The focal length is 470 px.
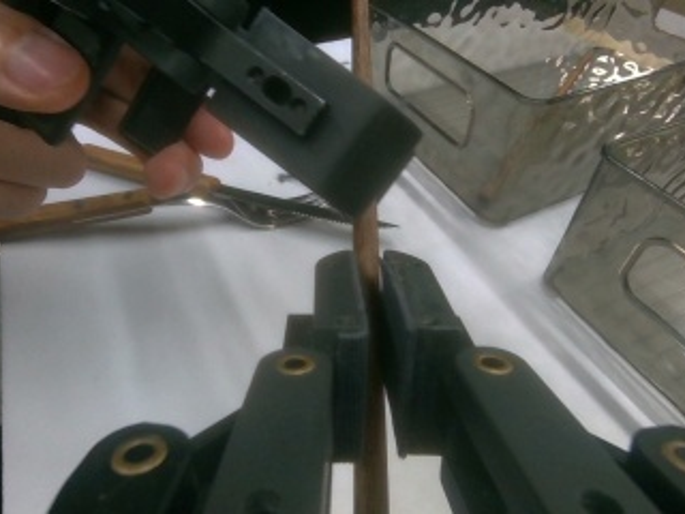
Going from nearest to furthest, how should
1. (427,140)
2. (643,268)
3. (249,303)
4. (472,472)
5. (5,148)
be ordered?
(472,472) → (5,148) → (643,268) → (249,303) → (427,140)

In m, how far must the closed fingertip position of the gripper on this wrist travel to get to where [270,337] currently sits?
0.106

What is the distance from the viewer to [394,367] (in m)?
0.080

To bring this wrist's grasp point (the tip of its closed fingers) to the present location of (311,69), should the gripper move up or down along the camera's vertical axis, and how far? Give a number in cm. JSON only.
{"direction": "up", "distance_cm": 4.5}

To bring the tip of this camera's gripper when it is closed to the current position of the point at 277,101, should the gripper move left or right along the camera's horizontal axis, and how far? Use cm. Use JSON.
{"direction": "left", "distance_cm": 1.8}

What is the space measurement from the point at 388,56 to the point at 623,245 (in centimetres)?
18.1

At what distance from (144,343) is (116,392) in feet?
0.079

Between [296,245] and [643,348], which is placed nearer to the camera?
[643,348]

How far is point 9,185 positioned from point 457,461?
0.159 m

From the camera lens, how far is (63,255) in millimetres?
235

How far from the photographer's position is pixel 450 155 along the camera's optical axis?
0.269m

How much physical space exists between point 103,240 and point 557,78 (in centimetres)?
36.5

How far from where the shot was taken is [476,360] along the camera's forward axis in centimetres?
6.9

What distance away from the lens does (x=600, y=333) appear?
0.694 feet

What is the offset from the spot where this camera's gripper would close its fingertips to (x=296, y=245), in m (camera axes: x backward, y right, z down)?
(-0.135, -0.030, -0.013)

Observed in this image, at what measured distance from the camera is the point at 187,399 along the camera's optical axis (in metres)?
0.186

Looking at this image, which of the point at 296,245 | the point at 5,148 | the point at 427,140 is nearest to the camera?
the point at 5,148

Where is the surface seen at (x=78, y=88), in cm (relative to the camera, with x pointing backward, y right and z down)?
(-11.4, -6.7, -4.2)

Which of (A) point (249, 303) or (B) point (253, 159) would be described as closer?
(A) point (249, 303)

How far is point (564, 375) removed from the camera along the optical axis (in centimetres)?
20.0

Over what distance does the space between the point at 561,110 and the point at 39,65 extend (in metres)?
0.205

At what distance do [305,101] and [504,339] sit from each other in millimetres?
159

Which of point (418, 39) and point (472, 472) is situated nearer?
point (472, 472)

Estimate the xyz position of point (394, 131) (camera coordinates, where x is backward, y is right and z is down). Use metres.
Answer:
(-0.095, 0.011, -0.026)

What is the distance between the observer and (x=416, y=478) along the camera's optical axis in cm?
16.9

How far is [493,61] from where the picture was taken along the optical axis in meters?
0.384

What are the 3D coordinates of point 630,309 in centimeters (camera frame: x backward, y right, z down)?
(-19.3, 11.8, 2.1)
